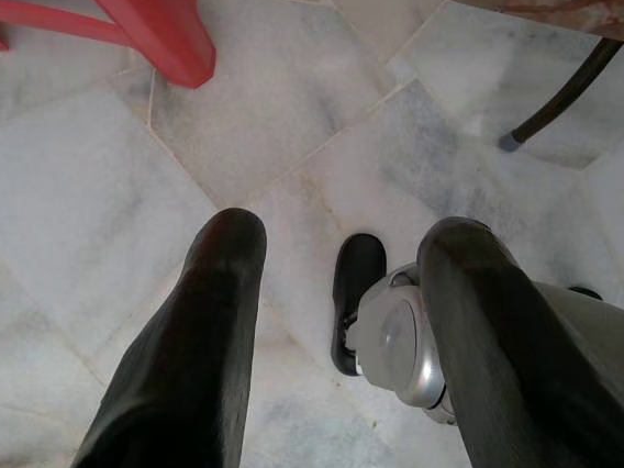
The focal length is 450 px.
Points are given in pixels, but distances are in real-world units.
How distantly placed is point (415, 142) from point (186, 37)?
0.341 m

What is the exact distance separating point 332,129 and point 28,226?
0.469m

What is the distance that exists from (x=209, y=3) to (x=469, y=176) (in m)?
0.456

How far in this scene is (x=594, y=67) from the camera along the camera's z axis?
490 mm

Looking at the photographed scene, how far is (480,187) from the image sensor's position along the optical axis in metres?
0.648

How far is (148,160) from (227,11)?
0.247 metres

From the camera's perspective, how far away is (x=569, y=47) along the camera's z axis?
0.640 meters

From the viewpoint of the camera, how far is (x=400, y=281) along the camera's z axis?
316mm

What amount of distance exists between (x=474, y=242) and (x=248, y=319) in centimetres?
4.6

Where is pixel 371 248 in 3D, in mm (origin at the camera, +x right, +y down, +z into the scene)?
(84, 21, 631)

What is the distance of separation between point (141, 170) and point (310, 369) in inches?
14.97

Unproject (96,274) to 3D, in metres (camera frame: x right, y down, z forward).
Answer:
(-0.317, 0.059, 0.649)

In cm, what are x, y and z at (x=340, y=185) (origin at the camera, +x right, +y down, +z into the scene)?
(4.0, -7.1, 64.6)

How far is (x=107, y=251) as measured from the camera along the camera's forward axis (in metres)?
0.647

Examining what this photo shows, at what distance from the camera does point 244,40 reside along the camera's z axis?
2.093 feet

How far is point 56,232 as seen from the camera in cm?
64.6

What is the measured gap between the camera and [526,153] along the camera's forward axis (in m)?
0.646

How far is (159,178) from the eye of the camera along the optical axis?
0.643 meters
